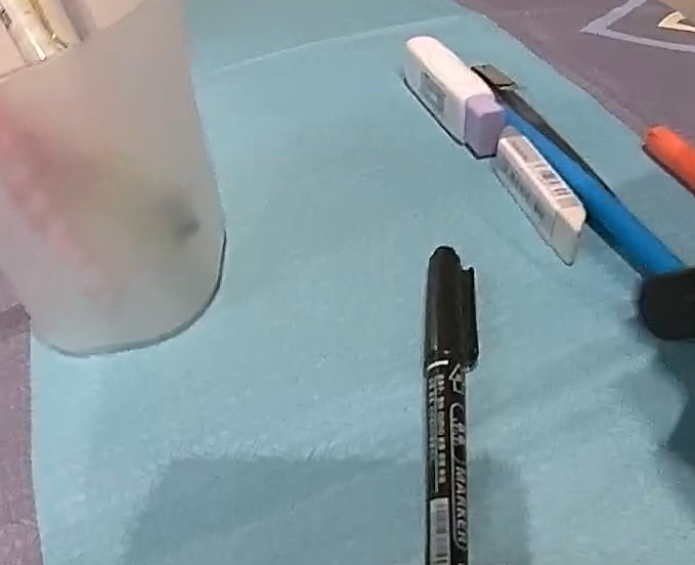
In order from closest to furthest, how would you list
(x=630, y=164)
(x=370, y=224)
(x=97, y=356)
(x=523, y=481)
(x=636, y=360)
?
(x=523, y=481) < (x=636, y=360) < (x=97, y=356) < (x=370, y=224) < (x=630, y=164)

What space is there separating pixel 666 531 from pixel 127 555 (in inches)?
5.21

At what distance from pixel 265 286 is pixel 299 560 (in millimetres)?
91

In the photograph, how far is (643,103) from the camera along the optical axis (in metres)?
0.28

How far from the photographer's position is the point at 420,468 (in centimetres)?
14.7

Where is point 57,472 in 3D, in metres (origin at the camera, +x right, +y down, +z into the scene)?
(-0.082, 0.047, 0.156)

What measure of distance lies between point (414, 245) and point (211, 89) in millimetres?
159

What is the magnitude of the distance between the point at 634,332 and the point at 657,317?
0.02 meters

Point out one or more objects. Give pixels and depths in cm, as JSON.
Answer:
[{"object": "black marker", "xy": [449, 420], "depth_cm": 14.5}, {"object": "frosted plastic cup", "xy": [84, 174], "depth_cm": 14.4}]

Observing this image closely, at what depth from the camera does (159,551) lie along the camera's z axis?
0.14 m

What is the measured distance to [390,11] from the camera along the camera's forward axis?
1.195ft

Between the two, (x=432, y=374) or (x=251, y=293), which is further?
(x=251, y=293)

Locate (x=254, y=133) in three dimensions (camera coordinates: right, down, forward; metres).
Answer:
(-0.041, -0.066, 0.268)

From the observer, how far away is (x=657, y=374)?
0.16 metres

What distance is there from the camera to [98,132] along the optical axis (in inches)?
5.47

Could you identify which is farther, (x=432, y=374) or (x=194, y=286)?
(x=194, y=286)

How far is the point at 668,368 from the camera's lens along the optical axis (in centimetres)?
16.2

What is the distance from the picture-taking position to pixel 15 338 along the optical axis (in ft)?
0.64
